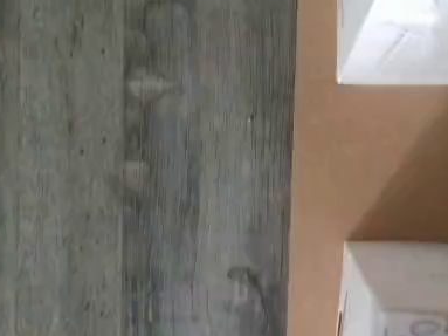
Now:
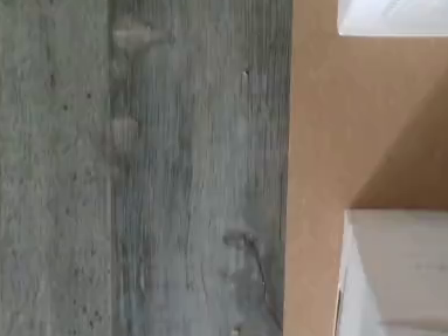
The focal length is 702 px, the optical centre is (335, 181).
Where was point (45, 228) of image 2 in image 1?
[59, 265]
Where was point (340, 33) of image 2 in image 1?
[339, 82]
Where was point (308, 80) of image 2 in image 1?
[309, 123]
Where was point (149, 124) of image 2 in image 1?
[159, 166]
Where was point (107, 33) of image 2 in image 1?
[122, 84]
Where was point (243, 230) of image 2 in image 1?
[247, 265]
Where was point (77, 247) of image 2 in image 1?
[89, 283]
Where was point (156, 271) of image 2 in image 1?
[163, 305]
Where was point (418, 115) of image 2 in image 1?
[410, 155]
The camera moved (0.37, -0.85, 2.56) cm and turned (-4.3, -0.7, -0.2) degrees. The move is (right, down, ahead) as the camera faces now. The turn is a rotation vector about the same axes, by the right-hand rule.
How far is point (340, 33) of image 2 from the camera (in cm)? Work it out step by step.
In image 1: (339, 82)
Lens distortion: small
Corrected for the turn = (339, 82) rotated by (4.3, 0.7, 0.2) degrees = (348, 28)
Shift in x = 348 − 340 = 8 px, too small to triangulate
Depth ≈ 29.0 cm
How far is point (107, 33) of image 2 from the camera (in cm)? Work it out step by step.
In image 1: (122, 84)
Lens distortion: small
Corrected for the turn = (122, 84) rotated by (4.3, 0.7, 0.2) degrees = (129, 29)
Shift in x = 129 − 107 = 22 px
Pixels from centre = 129 − 335 = -206 px
Depth = (focal length × move right − pixels from centre × move ahead) ÷ shift = (702 × 0.37 − (-206) × 2.56) ÷ 22 = (259.74 − (-527.36)) ÷ 22 = 787.1 ÷ 22 = 35.8 cm
